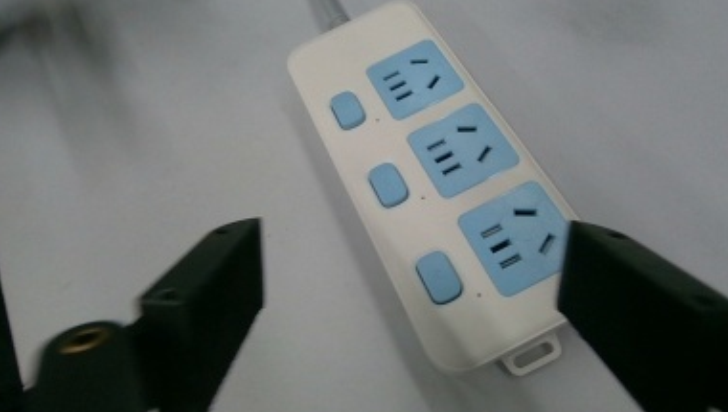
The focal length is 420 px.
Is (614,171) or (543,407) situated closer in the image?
(543,407)

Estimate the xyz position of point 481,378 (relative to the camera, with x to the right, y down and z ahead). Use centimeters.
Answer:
(4.5, 6.6, 15.8)

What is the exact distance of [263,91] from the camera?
23.7cm

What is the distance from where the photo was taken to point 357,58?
0.195 m

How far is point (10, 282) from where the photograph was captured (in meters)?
0.218

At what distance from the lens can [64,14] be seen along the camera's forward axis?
30.1 cm

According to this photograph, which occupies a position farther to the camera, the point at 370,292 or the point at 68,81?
the point at 68,81

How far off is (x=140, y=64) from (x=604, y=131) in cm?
26.9

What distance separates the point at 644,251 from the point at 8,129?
0.339 meters

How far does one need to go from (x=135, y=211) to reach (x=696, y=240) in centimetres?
26.0

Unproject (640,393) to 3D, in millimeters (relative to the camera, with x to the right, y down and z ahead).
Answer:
(49, 33, 72)

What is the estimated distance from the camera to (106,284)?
0.206 meters

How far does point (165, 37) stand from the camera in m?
0.271

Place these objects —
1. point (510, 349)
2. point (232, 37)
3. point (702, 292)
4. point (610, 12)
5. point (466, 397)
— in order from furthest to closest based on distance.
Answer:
point (232, 37) → point (610, 12) → point (466, 397) → point (510, 349) → point (702, 292)

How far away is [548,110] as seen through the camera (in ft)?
0.652

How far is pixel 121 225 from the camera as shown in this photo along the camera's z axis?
0.219 metres

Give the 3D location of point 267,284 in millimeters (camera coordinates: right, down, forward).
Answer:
(-44, 36, 190)

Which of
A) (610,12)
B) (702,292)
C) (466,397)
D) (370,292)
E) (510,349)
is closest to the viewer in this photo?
(702,292)

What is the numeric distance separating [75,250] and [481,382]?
210 millimetres

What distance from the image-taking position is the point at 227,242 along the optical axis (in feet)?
0.276

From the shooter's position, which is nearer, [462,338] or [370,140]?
[462,338]

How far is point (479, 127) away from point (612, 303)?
103mm

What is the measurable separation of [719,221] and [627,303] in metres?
0.130
